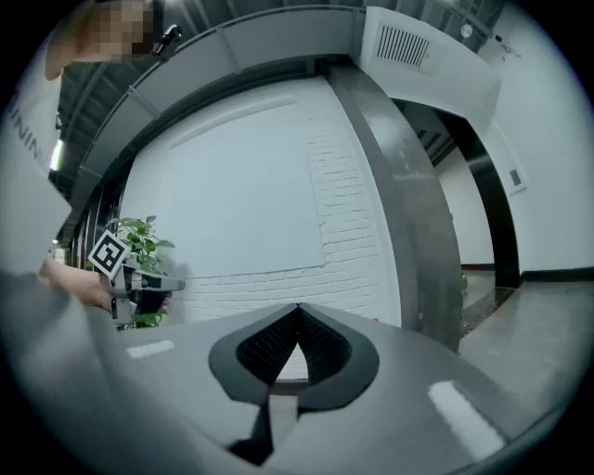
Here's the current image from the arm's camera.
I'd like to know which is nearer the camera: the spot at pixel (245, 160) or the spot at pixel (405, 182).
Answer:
the spot at pixel (405, 182)
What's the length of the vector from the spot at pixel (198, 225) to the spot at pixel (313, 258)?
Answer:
937 mm
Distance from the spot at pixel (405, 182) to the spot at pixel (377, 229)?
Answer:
337 mm
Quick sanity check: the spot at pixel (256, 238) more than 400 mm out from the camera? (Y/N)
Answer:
Y
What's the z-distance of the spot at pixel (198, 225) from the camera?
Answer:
993 mm
